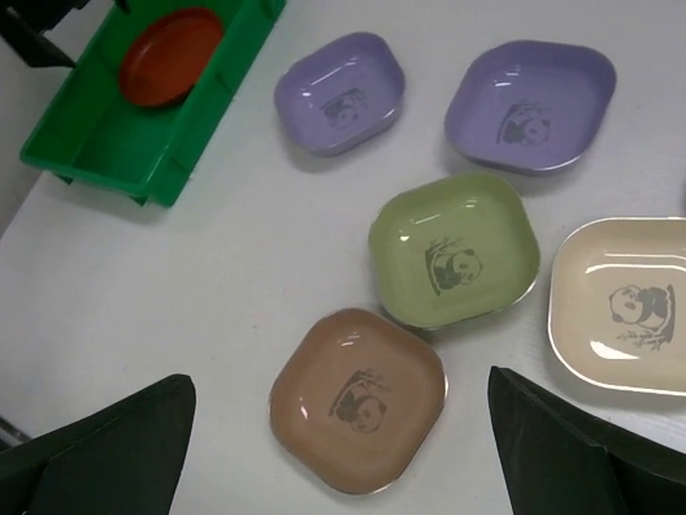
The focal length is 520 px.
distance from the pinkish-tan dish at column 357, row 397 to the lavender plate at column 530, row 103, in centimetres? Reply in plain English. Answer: The 3D distance between the pinkish-tan dish at column 357, row 397 and the lavender plate at column 530, row 103 comes to 34.2 cm.
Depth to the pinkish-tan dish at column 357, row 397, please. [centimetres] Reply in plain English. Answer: The pinkish-tan dish at column 357, row 397 lies at roughly 47.0 cm from the camera.
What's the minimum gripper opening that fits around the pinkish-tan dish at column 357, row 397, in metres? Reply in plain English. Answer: The real width of the pinkish-tan dish at column 357, row 397 is roughly 0.139 m.
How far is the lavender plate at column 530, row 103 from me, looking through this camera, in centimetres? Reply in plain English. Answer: The distance from the camera to the lavender plate at column 530, row 103 is 51.7 cm.
